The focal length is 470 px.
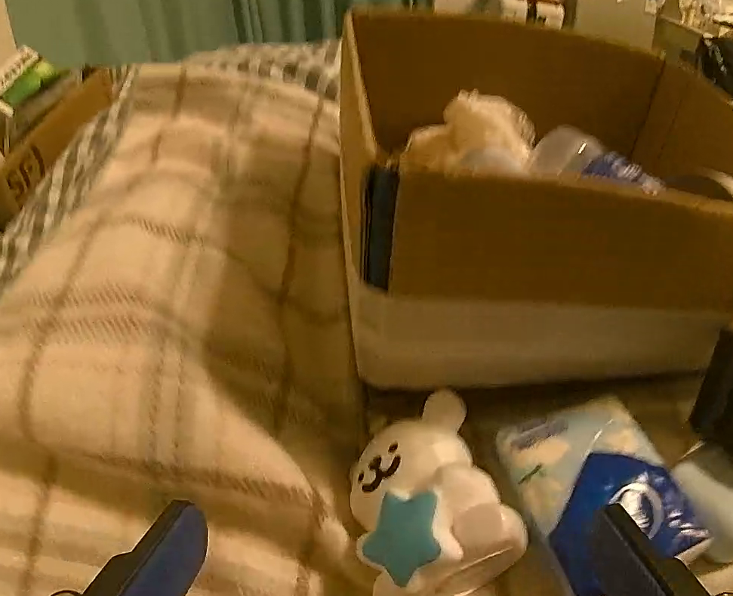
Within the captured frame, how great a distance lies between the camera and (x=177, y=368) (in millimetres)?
129

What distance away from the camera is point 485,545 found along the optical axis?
0.11m

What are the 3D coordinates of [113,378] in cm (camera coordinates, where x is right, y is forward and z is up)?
(-7.5, 12.1, -2.1)

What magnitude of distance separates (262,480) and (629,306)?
0.416ft

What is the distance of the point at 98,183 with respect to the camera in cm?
22.6

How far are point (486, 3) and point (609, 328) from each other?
6.931ft

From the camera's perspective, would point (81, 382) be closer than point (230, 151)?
Yes

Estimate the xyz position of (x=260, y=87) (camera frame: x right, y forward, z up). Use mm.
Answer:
(-70, 277, 139)

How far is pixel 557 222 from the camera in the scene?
11.1 cm

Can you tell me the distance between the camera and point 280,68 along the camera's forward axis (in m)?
0.31

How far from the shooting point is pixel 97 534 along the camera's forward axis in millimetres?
116

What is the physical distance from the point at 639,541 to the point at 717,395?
0.321ft

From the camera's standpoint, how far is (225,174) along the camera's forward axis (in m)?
0.23

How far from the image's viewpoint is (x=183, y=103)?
0.870ft

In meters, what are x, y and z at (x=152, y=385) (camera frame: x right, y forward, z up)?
(-0.063, 0.123, -0.023)

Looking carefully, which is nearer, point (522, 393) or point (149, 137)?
point (522, 393)

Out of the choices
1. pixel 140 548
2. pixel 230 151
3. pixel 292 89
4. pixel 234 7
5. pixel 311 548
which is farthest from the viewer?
pixel 234 7

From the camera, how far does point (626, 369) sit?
162 mm

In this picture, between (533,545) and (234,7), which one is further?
(234,7)

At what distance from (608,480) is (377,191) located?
112mm

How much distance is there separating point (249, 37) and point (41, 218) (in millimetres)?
2086

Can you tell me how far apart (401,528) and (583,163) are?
0.612 feet

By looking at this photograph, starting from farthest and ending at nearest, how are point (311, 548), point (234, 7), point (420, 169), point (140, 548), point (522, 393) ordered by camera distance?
1. point (234, 7)
2. point (522, 393)
3. point (311, 548)
4. point (420, 169)
5. point (140, 548)
